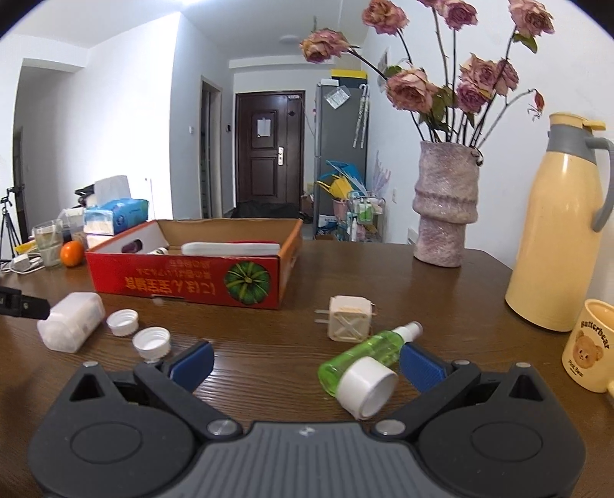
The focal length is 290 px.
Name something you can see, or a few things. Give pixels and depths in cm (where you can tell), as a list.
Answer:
- green spray bottle [370, 351]
- red cardboard box [184, 282]: 35.4 cm
- clear cotton-swab box [72, 326]
- pink vase [447, 215]: 46.9 cm
- yellow thermos [557, 245]
- bear mug [589, 351]

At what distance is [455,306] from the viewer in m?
0.375

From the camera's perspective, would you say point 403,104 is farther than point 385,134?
No

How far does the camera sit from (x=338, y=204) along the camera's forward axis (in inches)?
105.07

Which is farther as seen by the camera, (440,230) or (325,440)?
(440,230)

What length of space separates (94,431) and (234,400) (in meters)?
0.190

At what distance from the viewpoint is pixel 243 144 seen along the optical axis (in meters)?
4.316

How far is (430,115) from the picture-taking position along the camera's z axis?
0.409 m

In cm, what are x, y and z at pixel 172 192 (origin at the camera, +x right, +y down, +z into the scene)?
(-139.4, -86.7, 260.0)

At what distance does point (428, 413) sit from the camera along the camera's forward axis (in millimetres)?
61

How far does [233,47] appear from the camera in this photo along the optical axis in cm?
302.3

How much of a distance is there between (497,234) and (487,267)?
24.2cm

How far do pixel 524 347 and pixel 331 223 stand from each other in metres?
2.664

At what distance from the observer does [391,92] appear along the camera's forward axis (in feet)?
1.122

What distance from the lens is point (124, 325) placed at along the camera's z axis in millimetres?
281

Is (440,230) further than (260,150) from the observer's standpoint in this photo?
No

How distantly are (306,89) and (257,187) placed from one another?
6.189 ft

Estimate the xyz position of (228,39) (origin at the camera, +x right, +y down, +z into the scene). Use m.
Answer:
(-1.065, -3.190, 2.717)
